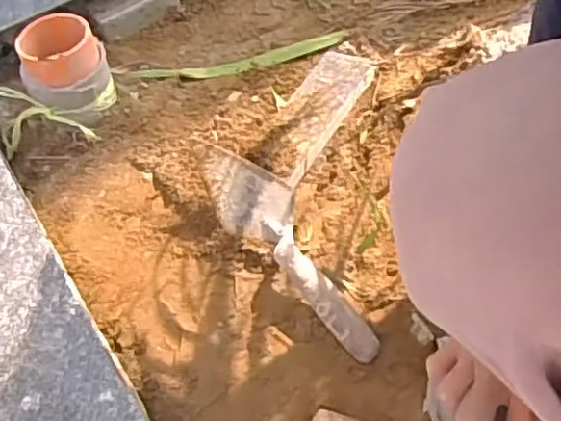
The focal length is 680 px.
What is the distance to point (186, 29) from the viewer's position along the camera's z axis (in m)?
0.913

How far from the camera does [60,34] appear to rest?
0.757 metres

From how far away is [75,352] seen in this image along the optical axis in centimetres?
54.6

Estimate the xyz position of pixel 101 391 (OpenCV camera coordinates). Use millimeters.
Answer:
(-137, 137, 526)

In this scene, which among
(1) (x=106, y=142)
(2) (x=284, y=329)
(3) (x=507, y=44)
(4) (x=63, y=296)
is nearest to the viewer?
(4) (x=63, y=296)

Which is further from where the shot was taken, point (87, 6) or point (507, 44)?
point (87, 6)

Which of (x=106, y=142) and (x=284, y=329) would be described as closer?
(x=284, y=329)

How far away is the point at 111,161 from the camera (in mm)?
779

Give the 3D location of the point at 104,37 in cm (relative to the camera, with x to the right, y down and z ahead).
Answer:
(-23.6, -23.2, 89.0)

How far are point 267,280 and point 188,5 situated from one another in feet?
1.481

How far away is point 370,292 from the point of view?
662mm

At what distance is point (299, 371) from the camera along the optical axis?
623mm

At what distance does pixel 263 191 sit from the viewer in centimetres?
69.8

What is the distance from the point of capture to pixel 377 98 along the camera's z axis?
2.532ft

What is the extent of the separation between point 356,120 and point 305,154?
0.249 ft

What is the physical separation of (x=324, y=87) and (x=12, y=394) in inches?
18.50

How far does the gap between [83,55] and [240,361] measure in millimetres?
380

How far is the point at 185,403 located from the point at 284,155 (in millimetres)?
276

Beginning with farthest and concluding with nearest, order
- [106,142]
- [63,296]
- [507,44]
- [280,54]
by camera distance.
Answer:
1. [280,54]
2. [106,142]
3. [507,44]
4. [63,296]

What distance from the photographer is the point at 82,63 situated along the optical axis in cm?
74.5

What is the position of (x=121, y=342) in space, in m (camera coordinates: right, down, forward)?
(-0.151, 0.125, 0.654)

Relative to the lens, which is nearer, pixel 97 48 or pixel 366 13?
pixel 97 48

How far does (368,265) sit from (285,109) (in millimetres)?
223
